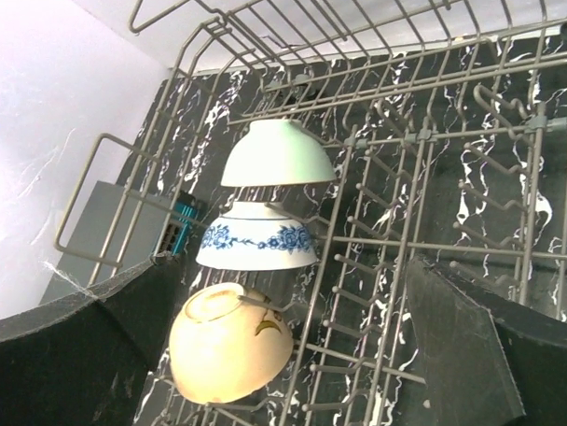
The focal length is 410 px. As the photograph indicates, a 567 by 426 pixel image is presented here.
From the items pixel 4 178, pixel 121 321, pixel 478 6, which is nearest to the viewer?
pixel 121 321

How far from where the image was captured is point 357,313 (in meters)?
0.406

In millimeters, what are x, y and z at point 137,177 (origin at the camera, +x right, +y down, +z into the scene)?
(-287, -69, 819)

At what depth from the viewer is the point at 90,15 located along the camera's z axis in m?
0.799

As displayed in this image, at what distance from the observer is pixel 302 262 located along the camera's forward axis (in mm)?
368

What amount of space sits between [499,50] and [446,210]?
0.583ft

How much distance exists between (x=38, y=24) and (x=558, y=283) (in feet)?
2.886

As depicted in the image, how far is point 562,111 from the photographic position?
345 mm

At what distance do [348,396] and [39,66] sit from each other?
0.766 m

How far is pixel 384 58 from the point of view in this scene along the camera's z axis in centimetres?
50.7

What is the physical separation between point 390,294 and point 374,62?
0.998 feet

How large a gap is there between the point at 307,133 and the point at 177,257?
0.333 meters

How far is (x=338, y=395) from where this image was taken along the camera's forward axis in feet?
1.272

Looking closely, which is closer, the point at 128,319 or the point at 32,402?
the point at 32,402

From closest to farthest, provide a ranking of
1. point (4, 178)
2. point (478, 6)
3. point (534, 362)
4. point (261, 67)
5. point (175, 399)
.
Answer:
point (534, 362) < point (478, 6) < point (175, 399) < point (261, 67) < point (4, 178)

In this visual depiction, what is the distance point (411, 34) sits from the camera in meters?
0.448

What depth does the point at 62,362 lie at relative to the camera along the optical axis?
81mm

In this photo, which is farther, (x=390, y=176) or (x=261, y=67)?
(x=261, y=67)

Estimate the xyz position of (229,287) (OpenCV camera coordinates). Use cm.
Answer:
(-5.0, 6.9, 38.3)

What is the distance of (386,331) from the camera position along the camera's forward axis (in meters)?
0.370

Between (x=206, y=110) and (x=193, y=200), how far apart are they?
172 mm

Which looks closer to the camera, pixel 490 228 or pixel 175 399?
pixel 490 228

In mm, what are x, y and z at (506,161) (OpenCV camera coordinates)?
(208, -48, 362)
